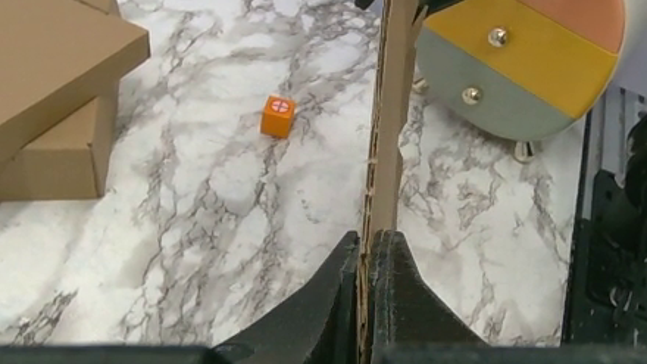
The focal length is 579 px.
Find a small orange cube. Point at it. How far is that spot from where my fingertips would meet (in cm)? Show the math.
Where the fingertips would meet: pixel (371, 244), depth ≈ 14.9 cm
Small orange cube: pixel (278, 117), depth ≈ 58.3 cm
Ahead = object depth − fingertip depth = 58.3 − 14.9 = 43.4 cm
Right of the fingertips ≈ -11.5 cm
Down from the fingertips ≈ -7.5 cm
Total distance = √(ahead² + right² + down²) = √(43.4² + (-11.5)² + (-7.5)²) = 45.5 cm
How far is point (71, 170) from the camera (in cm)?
45.9
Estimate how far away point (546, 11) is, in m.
0.556
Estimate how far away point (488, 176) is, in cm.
64.5
